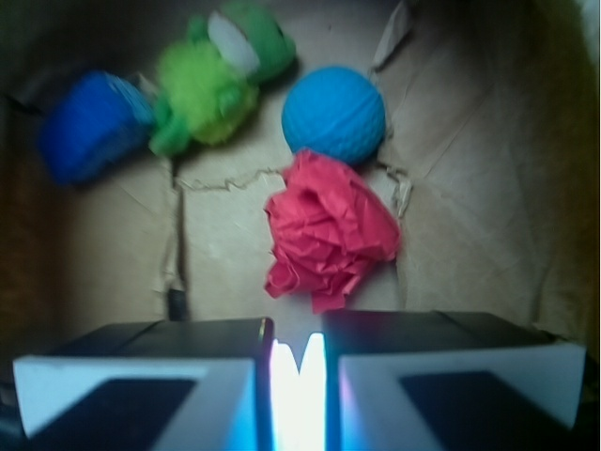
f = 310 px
**Question:** If you stretched a string from pixel x=269, y=112 straight to pixel x=402, y=95, how long would it be in centimeters? A rough figure will do.
**Answer:** 6

**Question:** Could you estimate how far pixel x=494, y=133 is from the camera in centimeters? A rough figure will do.
**Answer:** 13

**Question:** Check whether the distance from the camera to pixel x=402, y=95 exceeds 20 cm.
**Answer:** Nope

**Question:** Guess how far pixel x=182, y=66 is from the lens. Give it in centimeters. A rough figure will do.
**Answer:** 13

**Question:** What's the z-distance of pixel x=251, y=116 from the camera in centimeters? A rough figure will do.
**Answer:** 15

**Question:** What's the z-distance of pixel x=269, y=112 from the camera in centimeters? A rough figure will do.
**Answer:** 15

**Question:** Distance, pixel x=182, y=66 to pixel x=251, y=116 in centimeters? A rough figure will do.
**Answer:** 4

**Question:** How far back from the lens is pixel x=556, y=125 in centimeters? A rough figure will do.
**Answer:** 11

